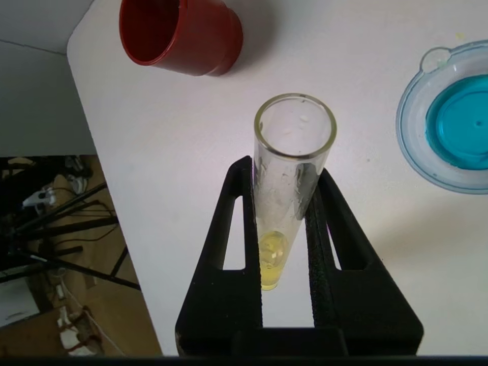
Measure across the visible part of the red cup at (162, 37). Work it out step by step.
Real span ≈ 11.4 cm
Edges: (120, 37), (242, 37)
Apparent span = 242 - 120 = 122 px
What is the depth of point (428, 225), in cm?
24.5
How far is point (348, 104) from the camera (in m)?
0.28
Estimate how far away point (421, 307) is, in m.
0.25
